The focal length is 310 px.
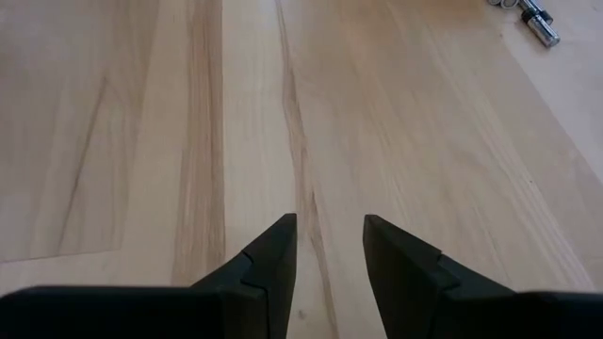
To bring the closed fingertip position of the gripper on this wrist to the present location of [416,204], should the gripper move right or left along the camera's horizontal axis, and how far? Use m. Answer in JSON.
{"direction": "right", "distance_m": 0.050}

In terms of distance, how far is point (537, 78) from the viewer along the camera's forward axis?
0.746ft

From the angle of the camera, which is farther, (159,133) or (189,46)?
(189,46)

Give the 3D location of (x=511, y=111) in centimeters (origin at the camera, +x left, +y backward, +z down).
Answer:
(-14.2, -20.6, -4.1)

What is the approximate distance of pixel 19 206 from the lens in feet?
0.45

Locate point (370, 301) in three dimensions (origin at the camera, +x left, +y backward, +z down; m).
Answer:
(-0.030, -0.135, 0.058)

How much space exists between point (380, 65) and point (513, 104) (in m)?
0.10

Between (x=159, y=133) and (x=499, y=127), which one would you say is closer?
(x=159, y=133)

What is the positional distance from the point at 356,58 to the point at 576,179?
0.16 metres

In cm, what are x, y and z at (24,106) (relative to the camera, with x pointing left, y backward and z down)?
(14.9, -16.2, -3.5)

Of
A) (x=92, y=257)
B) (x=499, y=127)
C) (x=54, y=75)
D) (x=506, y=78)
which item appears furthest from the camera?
(x=506, y=78)

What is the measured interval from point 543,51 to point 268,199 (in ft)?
0.85

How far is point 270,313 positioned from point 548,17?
33.4cm

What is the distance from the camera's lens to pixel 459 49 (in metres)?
0.23

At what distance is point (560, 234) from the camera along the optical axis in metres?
0.16

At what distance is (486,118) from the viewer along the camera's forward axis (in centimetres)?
20.0

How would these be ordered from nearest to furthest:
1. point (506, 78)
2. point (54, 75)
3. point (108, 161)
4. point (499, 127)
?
point (108, 161) → point (54, 75) → point (499, 127) → point (506, 78)

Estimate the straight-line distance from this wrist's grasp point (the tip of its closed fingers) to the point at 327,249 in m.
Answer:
0.04

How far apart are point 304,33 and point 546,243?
0.20 meters

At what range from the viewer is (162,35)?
0.20 metres

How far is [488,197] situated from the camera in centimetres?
17.0

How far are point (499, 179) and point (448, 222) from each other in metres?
0.05

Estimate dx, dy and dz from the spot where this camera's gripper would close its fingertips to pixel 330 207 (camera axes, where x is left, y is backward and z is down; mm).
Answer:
(-4, -46, 0)

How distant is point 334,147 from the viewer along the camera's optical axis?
0.17 meters

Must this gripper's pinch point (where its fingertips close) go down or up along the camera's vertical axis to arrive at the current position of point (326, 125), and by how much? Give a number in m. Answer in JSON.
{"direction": "up", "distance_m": 0.046}

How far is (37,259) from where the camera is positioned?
12.7 centimetres

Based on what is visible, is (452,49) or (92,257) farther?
(452,49)
